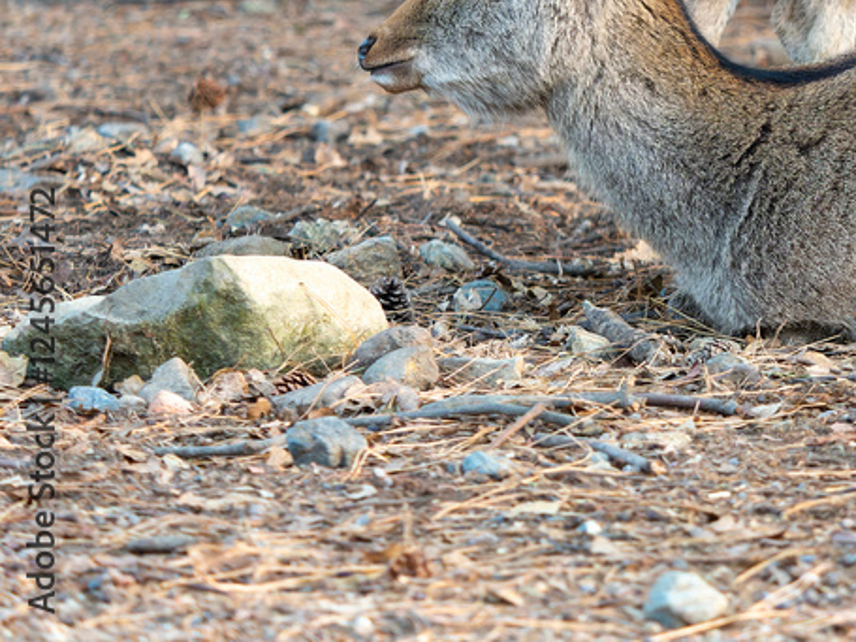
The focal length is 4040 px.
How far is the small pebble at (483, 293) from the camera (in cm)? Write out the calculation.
Edge pixels: (449, 301), (510, 297)
True size ≈ 14.3 cm
Size in the image = √((510 - 449)² + (301 - 297)²) = 61 px
Depth = focal length · true size / size in the image = 4040 · 14.3 / 61 = 947.1 cm
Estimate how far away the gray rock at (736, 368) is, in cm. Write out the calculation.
Edge pixels: (704, 362), (761, 379)
True size ≈ 12.2 cm
Size in the image = √((761 - 704)² + (379 - 362)²) = 59 px
Depth = focal length · true size / size in the image = 4040 · 12.2 / 59 = 835.4 cm
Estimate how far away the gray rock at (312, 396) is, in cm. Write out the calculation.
Edge pixels: (274, 410), (362, 382)
True size ≈ 17.6 cm
Size in the image = √((362 - 274)² + (410 - 382)²) = 92 px
Depth = focal length · true size / size in the image = 4040 · 17.6 / 92 = 772.9 cm
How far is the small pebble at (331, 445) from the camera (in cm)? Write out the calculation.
Edge pixels: (285, 443), (367, 443)
True size ≈ 14.4 cm
Size in the image = 367 - 285 = 82 px
Depth = focal length · true size / size in the image = 4040 · 14.4 / 82 = 709.5 cm
